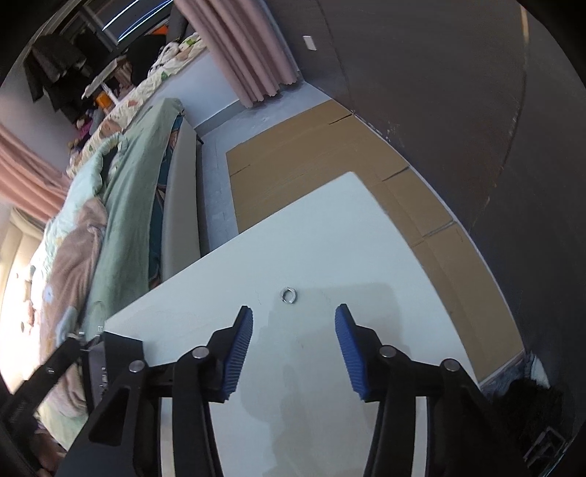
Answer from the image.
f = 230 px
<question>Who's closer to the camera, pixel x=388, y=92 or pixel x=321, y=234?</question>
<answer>pixel x=321, y=234</answer>
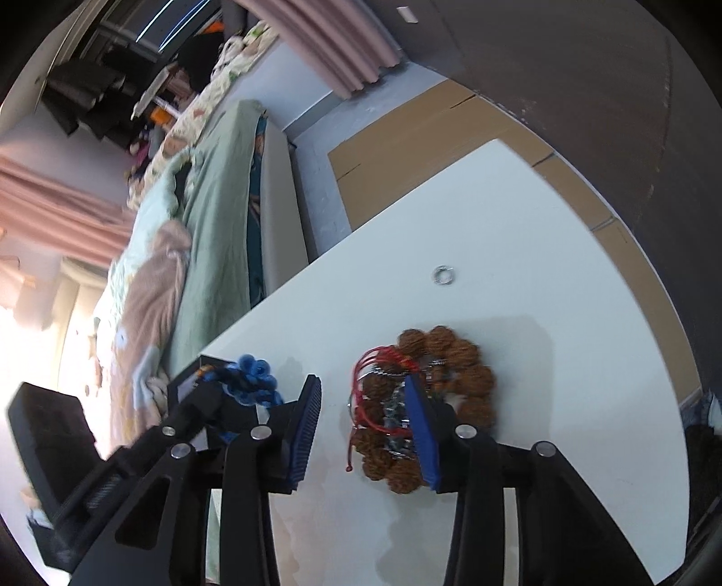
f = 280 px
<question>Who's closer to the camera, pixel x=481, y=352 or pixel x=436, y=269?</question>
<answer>pixel x=481, y=352</answer>
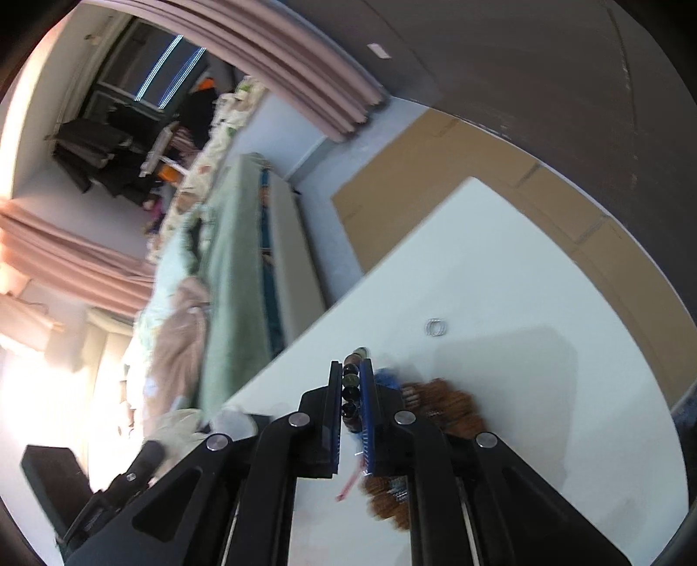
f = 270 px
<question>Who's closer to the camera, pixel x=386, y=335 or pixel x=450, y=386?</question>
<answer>pixel x=450, y=386</answer>
